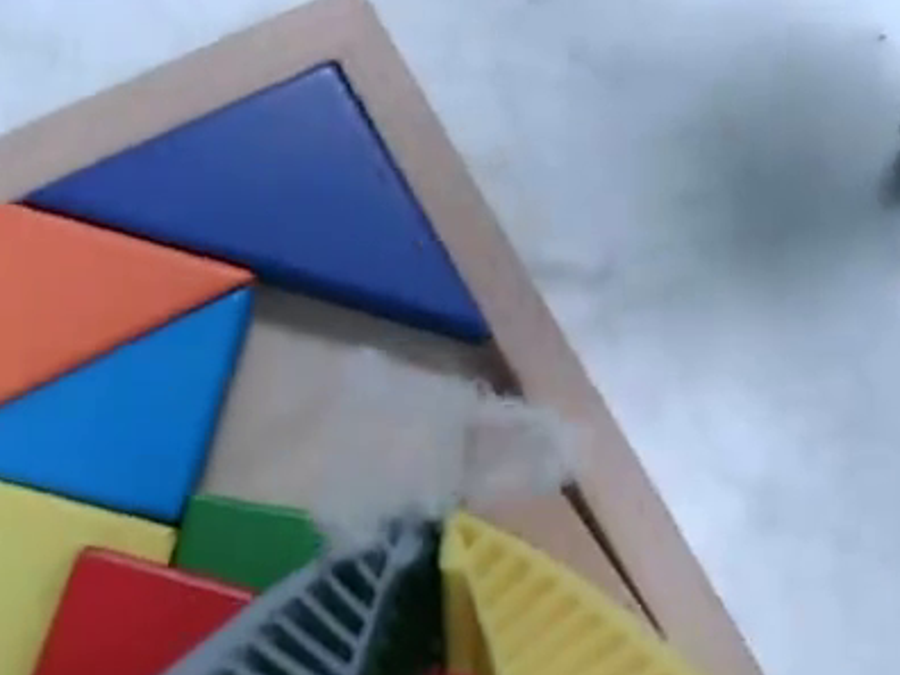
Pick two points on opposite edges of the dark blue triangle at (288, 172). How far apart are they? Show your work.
True span ~ 3.4 cm
Opposite edges: (255, 274), (324, 65)
Span in pixels = sqrt((324 - 255)**2 + (274 - 65)**2) = 220 px
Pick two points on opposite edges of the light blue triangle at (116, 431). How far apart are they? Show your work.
True span ~ 2.3 cm
Opposite edges: (83, 366), (161, 518)
Span in pixels = sqrt((161 - 83)**2 + (518 - 366)**2) = 171 px
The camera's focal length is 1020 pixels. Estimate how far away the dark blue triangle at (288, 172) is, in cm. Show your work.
Distance = focal length * true span / span in pixels = 1020 * 3.4 / 220 = 15.8 cm
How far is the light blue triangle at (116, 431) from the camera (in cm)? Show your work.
Distance = focal length * true span / span in pixels = 1020 * 2.3 / 171 = 13.7 cm
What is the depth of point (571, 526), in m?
0.15
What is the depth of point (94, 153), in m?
0.15
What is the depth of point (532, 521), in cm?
14.6
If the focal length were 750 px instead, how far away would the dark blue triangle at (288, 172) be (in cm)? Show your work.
Distance = focal length * true span / span in pixels = 750 * 3.4 / 220 = 11.6 cm
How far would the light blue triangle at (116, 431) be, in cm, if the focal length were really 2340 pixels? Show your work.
Distance = focal length * true span / span in pixels = 2340 * 2.3 / 171 = 31.5 cm
